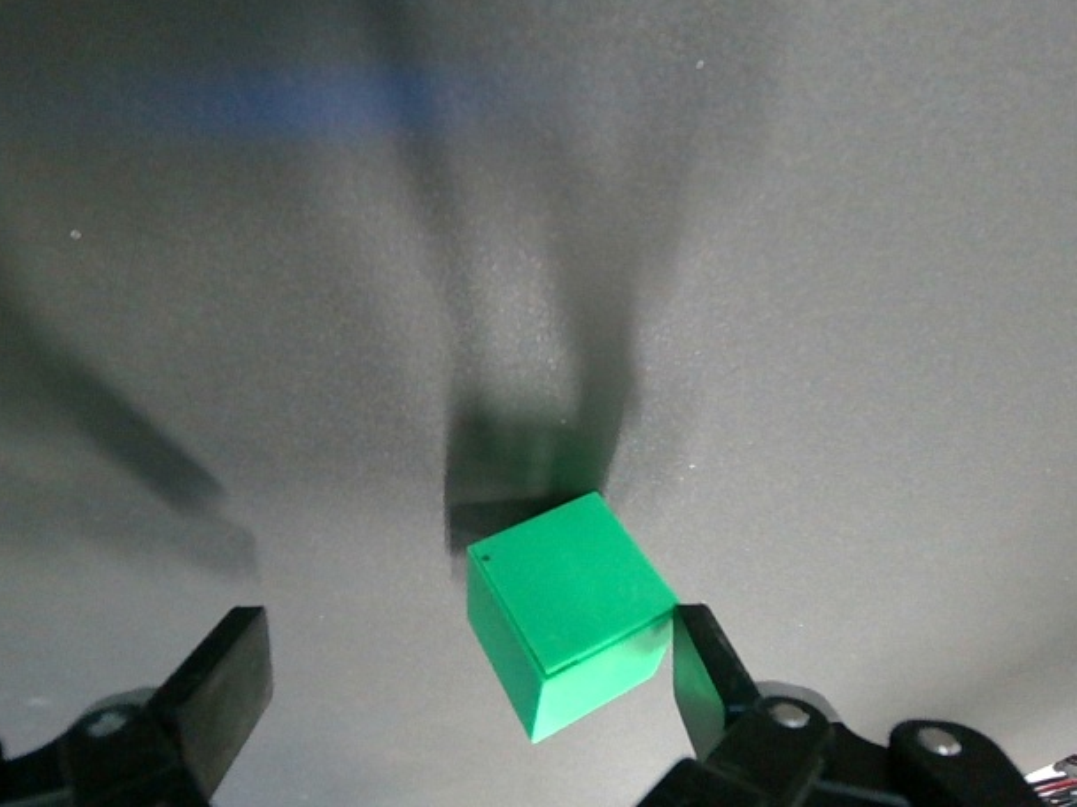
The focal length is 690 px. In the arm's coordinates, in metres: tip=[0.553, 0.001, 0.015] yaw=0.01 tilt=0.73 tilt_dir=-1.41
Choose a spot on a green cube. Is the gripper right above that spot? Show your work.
Green cube: pixel (567, 609)
Going straight down, the gripper lands at: (471, 636)
Error right in the image: about 0.020 m
Error up in the image: about 0.026 m
Image right, in the arm's axes = (cos(yaw), sin(yaw)) = (cos(0.01), sin(0.01)) = (1.000, 0.010)
Image up, in the arm's axes = (-sin(yaw), cos(yaw)) = (-0.010, 1.000)
Move = error right * image right + error up * image up = 0.020 * (1.000, 0.010) + 0.026 * (-0.010, 1.000) = (0.020, 0.026) m
New position = tip + move = (0.553, 0.001) + (0.020, 0.026) = (0.573, 0.027) m
Distance to move = sqrt(0.020^2 + 0.026^2) = 0.033 m
Lined up (within 0.02 m)? 0.033 >= 0.02, so no
